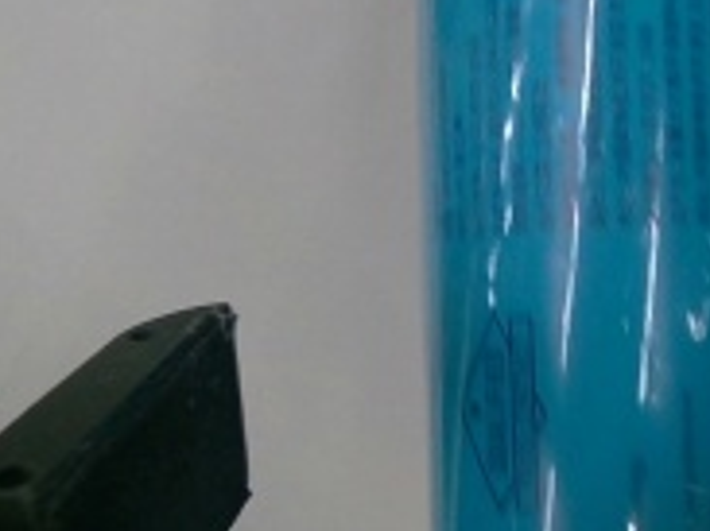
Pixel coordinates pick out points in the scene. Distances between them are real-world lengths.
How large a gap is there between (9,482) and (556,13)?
0.080 m

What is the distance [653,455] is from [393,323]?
3.45 inches

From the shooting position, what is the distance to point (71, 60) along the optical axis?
0.750 feet

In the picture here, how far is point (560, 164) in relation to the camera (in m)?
0.104

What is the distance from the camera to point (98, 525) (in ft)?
0.235

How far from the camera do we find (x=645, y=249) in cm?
10.0

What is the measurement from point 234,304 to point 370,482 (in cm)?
5.2

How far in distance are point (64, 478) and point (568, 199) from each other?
6.5cm

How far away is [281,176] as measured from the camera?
0.196 metres

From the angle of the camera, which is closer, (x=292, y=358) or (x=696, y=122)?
(x=696, y=122)

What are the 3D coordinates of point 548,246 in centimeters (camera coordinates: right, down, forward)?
(2.5, -0.2, 10.4)

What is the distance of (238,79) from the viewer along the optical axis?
0.203m

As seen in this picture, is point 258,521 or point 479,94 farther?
point 258,521

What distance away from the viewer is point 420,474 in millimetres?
177

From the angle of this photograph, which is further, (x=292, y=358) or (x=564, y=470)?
(x=292, y=358)

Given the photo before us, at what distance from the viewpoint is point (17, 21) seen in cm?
23.9

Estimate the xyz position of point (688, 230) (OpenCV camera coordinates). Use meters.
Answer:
(0.042, -0.004, 0.100)

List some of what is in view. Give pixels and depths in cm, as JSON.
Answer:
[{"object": "blue wrapped roll", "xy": [614, 296], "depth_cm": 10.1}]
